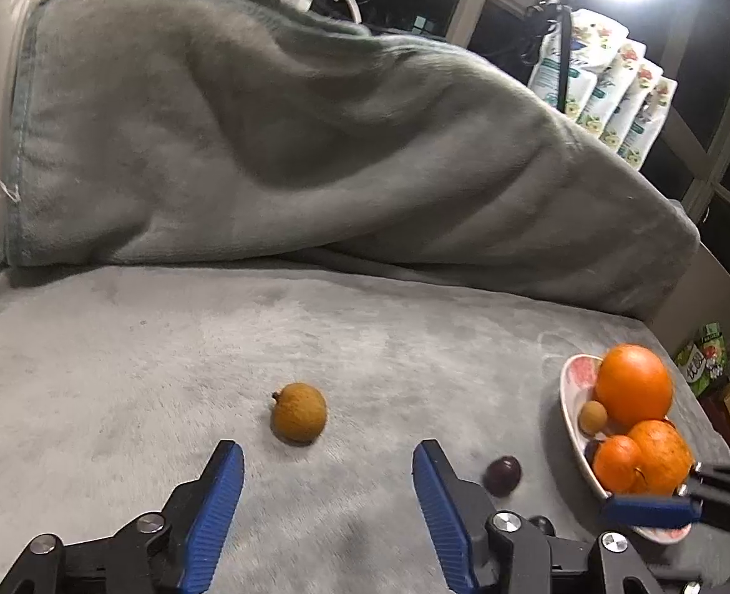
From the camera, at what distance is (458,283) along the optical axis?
36.9 cm

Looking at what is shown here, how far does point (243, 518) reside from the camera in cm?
13.8

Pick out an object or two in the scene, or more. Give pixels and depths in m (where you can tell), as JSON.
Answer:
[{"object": "flowered plate", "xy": [574, 428]}, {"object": "brown longan", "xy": [299, 413], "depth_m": 0.173}, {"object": "grey blanket", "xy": [150, 372], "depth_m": 0.178}]

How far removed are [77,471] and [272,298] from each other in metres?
0.17

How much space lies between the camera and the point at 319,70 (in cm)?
19.9

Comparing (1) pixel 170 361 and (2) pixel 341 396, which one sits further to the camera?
(2) pixel 341 396

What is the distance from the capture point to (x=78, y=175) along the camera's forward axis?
0.18m

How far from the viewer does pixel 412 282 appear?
337 mm

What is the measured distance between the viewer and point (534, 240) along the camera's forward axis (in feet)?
1.15

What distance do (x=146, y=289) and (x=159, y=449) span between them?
0.12m

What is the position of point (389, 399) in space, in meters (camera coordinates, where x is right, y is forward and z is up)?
(0.015, 0.223, -0.060)

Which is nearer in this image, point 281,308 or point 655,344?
point 281,308

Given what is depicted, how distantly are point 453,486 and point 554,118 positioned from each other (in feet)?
1.05

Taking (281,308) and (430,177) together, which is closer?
(281,308)

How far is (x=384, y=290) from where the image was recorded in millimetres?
310

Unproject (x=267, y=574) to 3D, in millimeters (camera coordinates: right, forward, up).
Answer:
(-38, 122, -111)

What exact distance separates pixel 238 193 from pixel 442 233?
0.557 feet

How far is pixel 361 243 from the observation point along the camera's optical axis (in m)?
0.31
